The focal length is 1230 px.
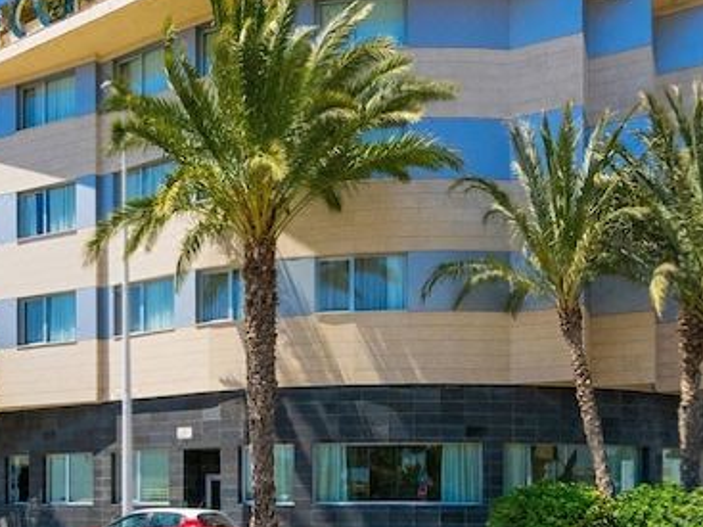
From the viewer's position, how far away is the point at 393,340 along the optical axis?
2993 centimetres

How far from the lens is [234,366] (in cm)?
3138

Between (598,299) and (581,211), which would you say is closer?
(581,211)

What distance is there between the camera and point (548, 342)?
30022mm

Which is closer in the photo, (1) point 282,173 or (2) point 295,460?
(1) point 282,173

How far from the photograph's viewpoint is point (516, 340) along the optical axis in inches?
1188

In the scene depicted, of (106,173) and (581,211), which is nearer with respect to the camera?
(581,211)

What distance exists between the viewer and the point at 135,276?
110 ft

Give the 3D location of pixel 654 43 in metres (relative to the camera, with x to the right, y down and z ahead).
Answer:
(7.96, -5.86, 33.66)

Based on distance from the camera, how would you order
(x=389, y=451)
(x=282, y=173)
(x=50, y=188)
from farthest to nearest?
(x=50, y=188)
(x=389, y=451)
(x=282, y=173)

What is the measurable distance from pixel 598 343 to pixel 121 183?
1266cm

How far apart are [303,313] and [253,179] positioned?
5635mm

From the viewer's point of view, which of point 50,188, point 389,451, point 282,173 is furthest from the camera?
point 50,188

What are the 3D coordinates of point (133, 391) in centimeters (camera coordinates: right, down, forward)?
(-598, 351, 3309)

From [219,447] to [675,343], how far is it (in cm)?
1203

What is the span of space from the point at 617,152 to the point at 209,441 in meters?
12.5

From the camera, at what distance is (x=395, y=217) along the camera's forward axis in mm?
30285

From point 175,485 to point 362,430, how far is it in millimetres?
6018

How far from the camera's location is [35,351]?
35644mm

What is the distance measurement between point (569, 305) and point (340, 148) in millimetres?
6093

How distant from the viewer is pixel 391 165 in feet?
89.0

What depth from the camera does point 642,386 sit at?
3181 cm

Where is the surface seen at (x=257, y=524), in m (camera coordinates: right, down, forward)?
(-2.07, 5.71, 26.75)
